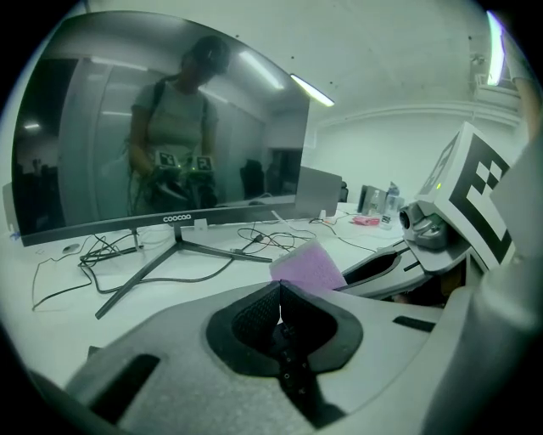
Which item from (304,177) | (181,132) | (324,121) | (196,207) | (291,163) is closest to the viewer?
(181,132)

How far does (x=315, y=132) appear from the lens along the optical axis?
3395 mm

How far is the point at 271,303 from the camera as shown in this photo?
0.283 feet

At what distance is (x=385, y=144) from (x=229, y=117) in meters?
3.35

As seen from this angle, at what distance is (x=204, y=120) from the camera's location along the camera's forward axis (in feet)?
0.52

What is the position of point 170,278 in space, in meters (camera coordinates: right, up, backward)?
(-0.184, -0.108, -0.177)

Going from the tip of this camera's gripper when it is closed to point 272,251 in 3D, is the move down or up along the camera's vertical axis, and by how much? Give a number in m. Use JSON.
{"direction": "down", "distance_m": 0.034}

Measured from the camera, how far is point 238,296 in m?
0.08

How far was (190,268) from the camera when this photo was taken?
0.697ft

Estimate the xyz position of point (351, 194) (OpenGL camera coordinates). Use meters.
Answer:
(1.857, 0.546, -2.847)

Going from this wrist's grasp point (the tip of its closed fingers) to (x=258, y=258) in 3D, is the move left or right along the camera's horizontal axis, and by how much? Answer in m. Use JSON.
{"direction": "left", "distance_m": 0.046}

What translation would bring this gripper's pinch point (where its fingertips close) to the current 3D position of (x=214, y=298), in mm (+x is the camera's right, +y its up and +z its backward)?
(-48, 0, 38)

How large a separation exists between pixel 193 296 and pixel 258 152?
0.941 feet

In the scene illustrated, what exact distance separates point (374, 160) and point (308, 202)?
2.92m

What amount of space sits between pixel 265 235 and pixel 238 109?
332 millimetres

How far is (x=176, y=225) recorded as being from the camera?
0.23m

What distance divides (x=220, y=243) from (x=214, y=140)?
246 mm

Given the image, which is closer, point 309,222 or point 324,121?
point 309,222

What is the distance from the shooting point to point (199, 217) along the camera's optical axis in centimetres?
20.3

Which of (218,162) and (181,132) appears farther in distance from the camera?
(218,162)

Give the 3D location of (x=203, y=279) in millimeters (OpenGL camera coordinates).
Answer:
(-126, -110, -195)

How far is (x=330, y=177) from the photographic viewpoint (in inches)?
23.84

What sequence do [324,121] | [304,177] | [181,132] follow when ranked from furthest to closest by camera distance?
[324,121], [304,177], [181,132]

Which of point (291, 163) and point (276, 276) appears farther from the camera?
point (291, 163)

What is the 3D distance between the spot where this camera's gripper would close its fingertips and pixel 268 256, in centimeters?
19.2

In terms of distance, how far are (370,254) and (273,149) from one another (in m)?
0.41

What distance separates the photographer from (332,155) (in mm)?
3152
